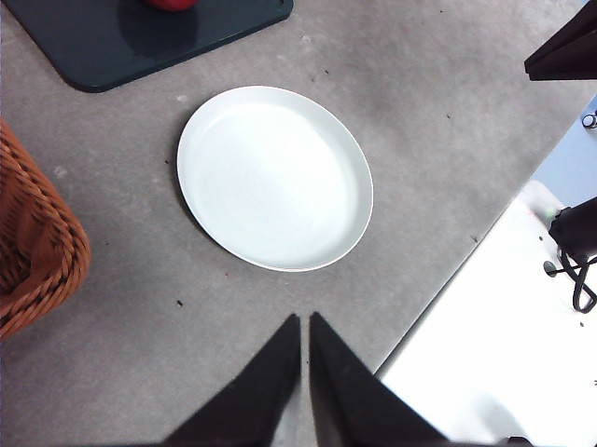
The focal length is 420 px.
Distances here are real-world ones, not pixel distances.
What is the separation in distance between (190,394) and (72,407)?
0.249 feet

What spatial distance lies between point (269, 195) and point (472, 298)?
0.780ft

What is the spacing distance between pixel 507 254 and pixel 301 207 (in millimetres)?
255

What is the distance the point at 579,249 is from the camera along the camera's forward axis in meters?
0.508

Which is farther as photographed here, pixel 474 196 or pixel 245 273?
pixel 474 196

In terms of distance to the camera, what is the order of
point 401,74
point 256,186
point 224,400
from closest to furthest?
1. point 224,400
2. point 256,186
3. point 401,74

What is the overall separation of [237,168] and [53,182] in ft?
0.476

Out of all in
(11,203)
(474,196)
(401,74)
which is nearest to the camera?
(11,203)

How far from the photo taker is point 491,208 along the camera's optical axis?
0.502 meters

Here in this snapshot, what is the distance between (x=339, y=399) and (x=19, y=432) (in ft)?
0.917

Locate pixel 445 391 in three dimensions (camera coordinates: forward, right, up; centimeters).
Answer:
(38.9, 12.8, -15.4)

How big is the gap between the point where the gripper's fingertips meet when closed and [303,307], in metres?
0.247

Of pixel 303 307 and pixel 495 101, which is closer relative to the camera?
pixel 303 307

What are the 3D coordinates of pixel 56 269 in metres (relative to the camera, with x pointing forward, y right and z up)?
(0.250, -0.146, -0.027)

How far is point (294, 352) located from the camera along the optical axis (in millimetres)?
98

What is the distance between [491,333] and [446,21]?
438mm

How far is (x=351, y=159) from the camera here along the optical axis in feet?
1.420

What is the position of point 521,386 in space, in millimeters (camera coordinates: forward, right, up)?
(424, 215, -163)

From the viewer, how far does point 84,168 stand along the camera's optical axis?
0.338 m

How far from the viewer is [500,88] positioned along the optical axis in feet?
1.969

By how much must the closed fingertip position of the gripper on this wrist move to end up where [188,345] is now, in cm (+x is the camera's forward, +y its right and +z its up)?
(19.7, -8.9, -6.2)

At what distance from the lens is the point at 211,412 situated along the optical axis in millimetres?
75

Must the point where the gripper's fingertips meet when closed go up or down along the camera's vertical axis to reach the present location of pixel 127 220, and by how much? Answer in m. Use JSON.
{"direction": "up", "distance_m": 0.033}

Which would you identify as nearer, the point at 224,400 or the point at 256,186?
the point at 224,400

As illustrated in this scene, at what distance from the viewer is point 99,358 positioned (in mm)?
295

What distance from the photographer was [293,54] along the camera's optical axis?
472 mm

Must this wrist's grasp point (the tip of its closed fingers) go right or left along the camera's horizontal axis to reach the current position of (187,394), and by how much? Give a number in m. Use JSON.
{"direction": "left", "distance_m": 0.087}
